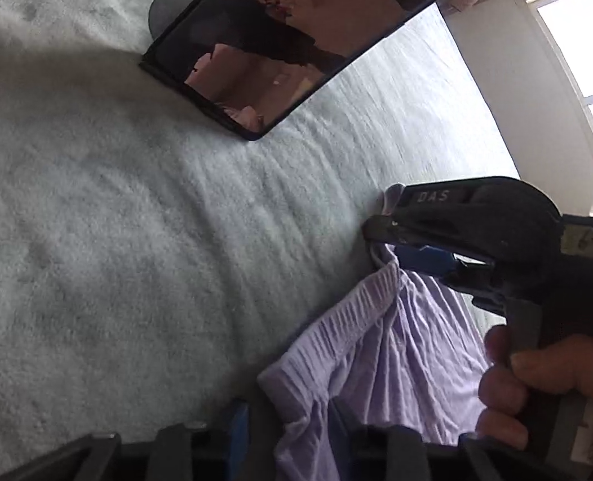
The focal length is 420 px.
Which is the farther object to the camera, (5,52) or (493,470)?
(5,52)

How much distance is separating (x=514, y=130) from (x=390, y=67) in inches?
84.85

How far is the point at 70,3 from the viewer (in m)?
0.15

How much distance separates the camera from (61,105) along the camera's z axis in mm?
133

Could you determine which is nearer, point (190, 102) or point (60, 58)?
point (60, 58)

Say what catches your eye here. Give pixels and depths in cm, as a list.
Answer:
- ribbed waistband (339, 316): 20.2 cm

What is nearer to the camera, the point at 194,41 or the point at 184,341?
the point at 184,341

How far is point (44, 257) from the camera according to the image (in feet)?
0.36

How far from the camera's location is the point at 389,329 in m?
0.24

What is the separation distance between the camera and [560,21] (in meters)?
1.96

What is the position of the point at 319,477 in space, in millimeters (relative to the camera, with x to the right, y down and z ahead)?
(10, 99, 156)

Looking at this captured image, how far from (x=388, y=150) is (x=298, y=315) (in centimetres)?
21.5

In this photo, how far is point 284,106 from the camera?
0.21 meters

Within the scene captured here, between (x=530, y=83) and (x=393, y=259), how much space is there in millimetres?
2457

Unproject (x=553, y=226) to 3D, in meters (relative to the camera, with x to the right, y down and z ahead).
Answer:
(0.102, -0.009, 0.146)

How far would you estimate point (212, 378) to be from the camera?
0.14 m

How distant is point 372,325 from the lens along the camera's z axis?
0.745ft

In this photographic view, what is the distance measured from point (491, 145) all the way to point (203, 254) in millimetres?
1063
